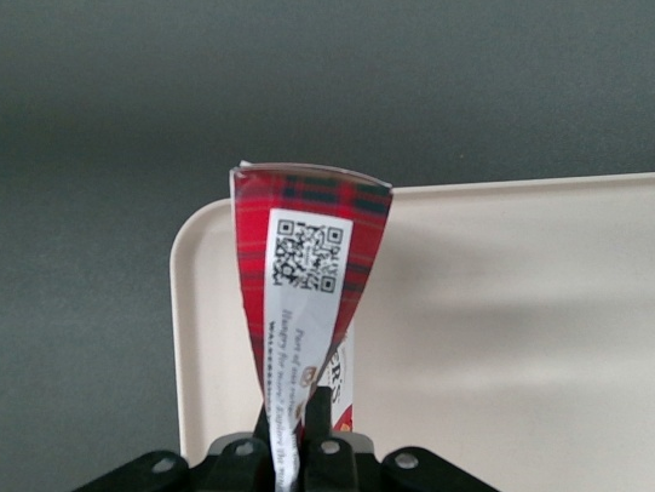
Estimate the distance between the camera and the tray at pixel (521, 360). In m, please.
Approx. 0.255 m
What is the depth value of the tartan-red box (m)?
Approx. 0.112 m
